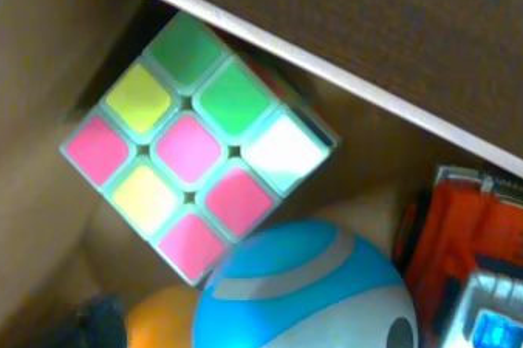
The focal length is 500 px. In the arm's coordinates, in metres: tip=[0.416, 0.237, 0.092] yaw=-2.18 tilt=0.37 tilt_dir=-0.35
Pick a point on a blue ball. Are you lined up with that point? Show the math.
Blue ball: at (304, 324)
Where the gripper would land: (333, 267)
Offset right in the image: about -0.007 m
Offset up in the image: about -0.011 m
Image right, in the arm's axes = (cos(yaw), sin(yaw)) = (cos(-2.18), sin(-2.18)) = (-0.572, -0.820)
Image up, in the arm's axes = (-sin(yaw), cos(yaw)) = (0.820, -0.572)
Move = offset right * image right + offset up * image up = -0.007 * (-0.572, -0.820) + (-0.011) * (0.820, -0.572) = (-0.005, 0.012) m
Target = tip + move = (0.416, 0.237) + (-0.005, 0.012) = (0.411, 0.249) m
Length of the move = sqrt((-0.005)^2 + 0.012^2) = 0.013 m
Lined up (within 0.02 m)? 0.013 < 0.02, so yes
